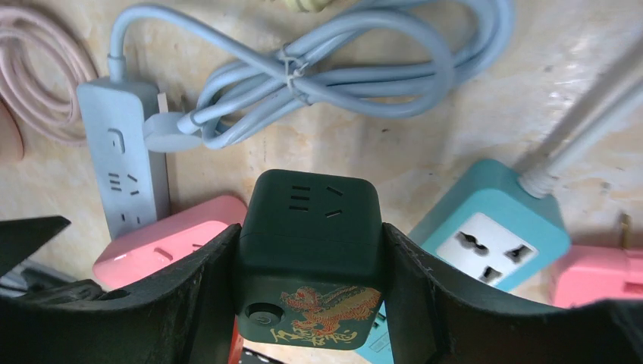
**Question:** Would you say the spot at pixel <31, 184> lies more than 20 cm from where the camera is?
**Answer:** Yes.

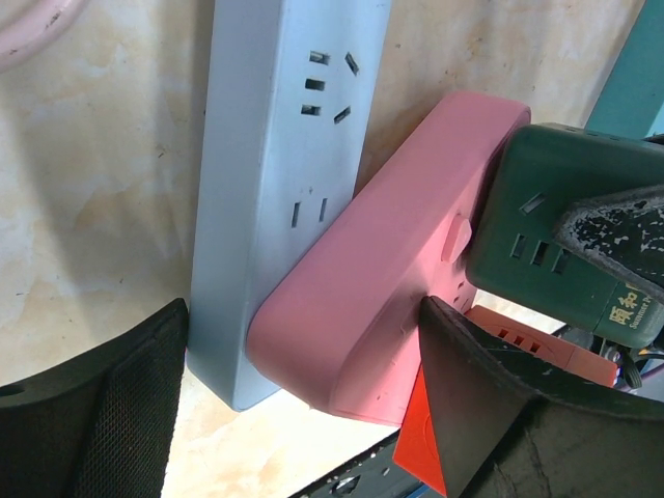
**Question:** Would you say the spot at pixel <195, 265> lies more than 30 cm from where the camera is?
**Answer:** No.

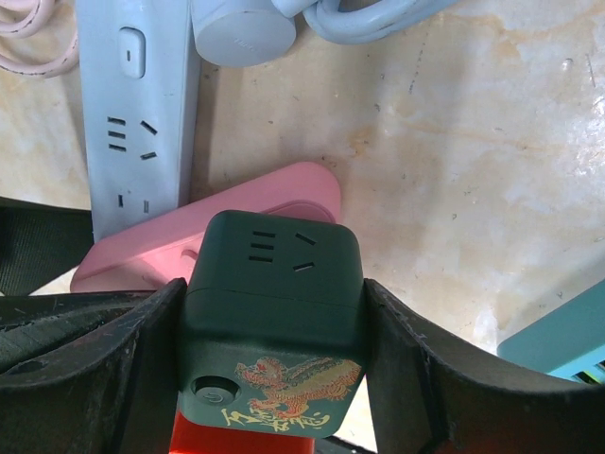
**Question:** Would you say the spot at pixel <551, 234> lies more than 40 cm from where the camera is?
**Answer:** No.

